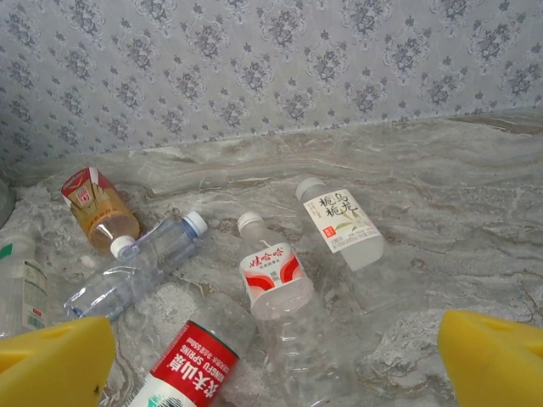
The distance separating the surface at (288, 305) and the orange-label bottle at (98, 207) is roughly 11.5 inches.
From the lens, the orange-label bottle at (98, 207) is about 17.3 inches away.
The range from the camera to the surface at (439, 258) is 14.4 inches.
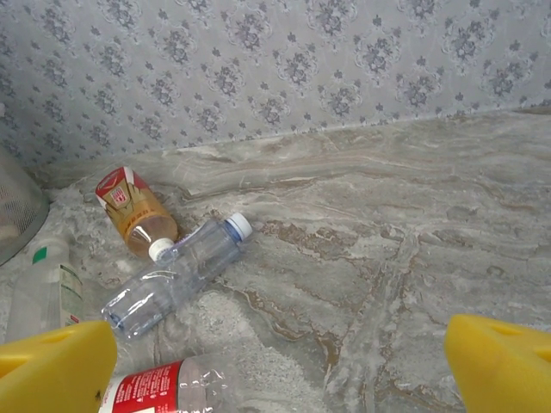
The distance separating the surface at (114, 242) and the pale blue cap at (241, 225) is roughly 8.5 inches.
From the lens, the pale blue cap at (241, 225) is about 15.5 inches away.
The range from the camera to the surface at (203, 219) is 18.6 inches.
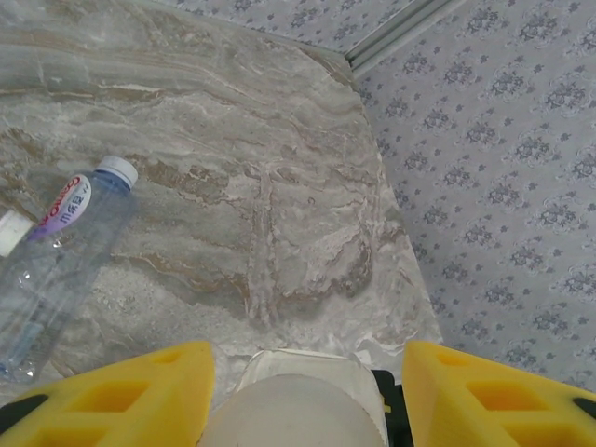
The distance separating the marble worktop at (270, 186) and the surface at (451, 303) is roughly 18.4 inches.
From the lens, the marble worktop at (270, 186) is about 19.1 inches away.
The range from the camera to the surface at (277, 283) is 17.6 inches.
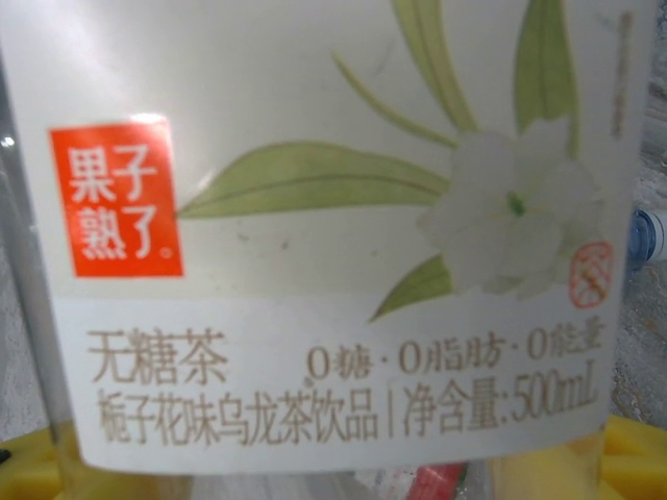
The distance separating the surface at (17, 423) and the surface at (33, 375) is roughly 1.3 inches.
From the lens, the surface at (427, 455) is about 2.1 inches away.
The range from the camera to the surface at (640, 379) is 9.4 inches.
